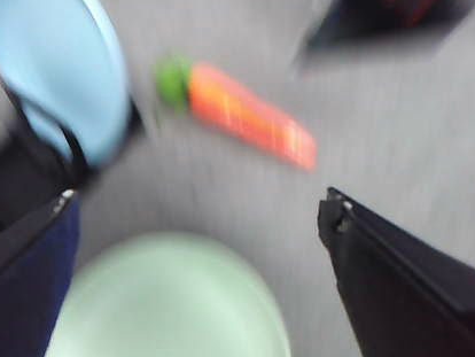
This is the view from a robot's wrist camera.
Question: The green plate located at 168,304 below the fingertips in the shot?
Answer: yes

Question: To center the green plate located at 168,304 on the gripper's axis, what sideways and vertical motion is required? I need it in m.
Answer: left: 0.027 m; down: 0.233 m

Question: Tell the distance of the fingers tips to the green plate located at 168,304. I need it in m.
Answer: approx. 0.326 m

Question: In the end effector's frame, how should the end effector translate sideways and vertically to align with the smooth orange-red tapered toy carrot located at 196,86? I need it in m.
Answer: left: 0.004 m; down: 0.096 m

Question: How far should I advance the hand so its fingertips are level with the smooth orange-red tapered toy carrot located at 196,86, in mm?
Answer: approx. 378 mm

